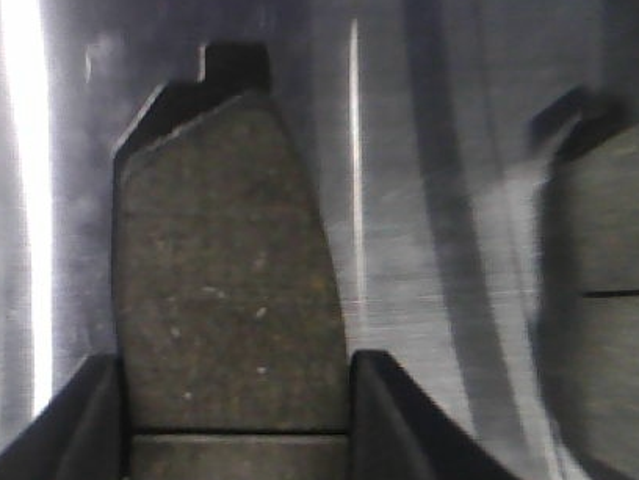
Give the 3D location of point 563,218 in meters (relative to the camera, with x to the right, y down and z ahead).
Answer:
(0.070, -0.006, 0.234)

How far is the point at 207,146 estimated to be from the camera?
0.117 meters

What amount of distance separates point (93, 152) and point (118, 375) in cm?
12.4

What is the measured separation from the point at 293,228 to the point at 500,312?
0.132 meters

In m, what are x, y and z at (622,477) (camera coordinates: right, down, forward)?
(0.084, 0.067, 0.232)

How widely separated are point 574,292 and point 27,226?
0.159 m

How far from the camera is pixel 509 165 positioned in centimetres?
23.7

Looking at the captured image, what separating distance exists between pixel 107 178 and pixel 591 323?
146 millimetres

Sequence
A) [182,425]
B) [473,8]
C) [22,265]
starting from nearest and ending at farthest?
[182,425]
[22,265]
[473,8]

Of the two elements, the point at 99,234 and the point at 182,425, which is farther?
the point at 99,234

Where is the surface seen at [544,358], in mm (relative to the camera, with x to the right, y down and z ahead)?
(64, 34, 234)

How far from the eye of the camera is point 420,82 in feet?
0.771

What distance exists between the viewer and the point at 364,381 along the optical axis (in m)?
0.111

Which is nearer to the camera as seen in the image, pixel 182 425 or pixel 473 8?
pixel 182 425

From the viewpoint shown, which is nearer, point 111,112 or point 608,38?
point 111,112

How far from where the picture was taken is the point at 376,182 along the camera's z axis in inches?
9.13

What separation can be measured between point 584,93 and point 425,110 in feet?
0.158

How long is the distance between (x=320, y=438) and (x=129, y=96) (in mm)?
141

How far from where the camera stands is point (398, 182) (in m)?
0.233

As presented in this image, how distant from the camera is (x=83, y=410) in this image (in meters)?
0.095

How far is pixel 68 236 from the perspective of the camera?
0.218 meters

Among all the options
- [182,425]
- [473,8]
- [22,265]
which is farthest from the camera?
[473,8]

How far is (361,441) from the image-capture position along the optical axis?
11.0cm
